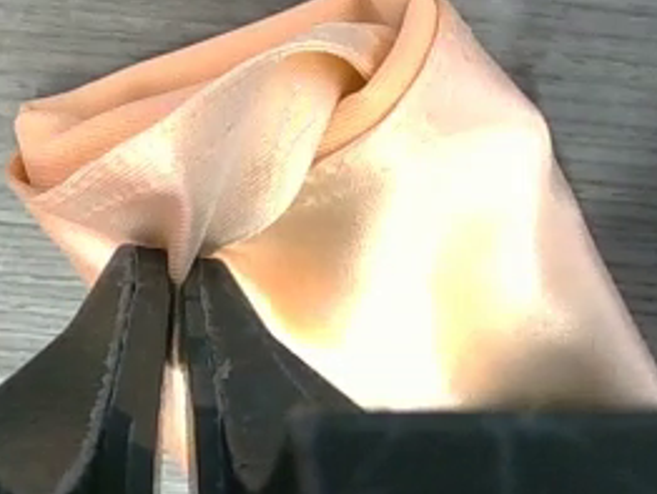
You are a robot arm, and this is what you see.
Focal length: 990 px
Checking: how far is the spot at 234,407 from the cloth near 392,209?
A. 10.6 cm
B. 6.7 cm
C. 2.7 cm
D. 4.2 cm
B

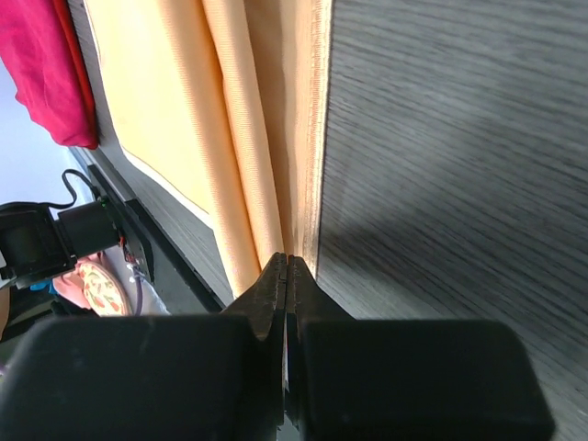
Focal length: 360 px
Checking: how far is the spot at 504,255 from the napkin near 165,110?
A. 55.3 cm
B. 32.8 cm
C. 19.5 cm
C

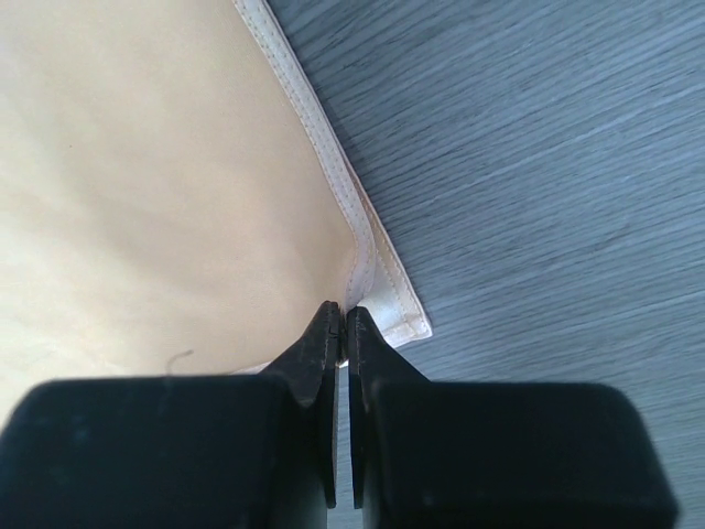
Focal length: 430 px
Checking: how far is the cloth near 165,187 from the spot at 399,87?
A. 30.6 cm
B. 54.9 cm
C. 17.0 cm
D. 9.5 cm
D

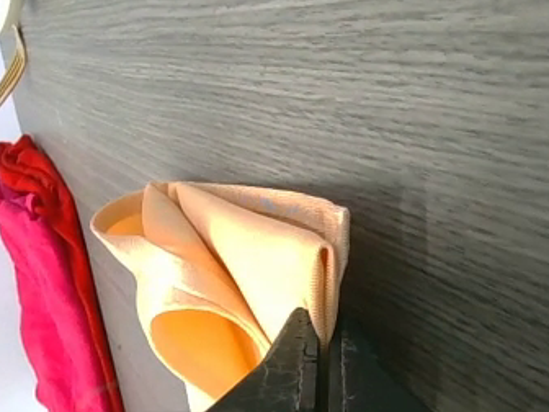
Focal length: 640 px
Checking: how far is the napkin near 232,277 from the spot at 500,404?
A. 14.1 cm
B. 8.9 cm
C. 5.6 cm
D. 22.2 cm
B

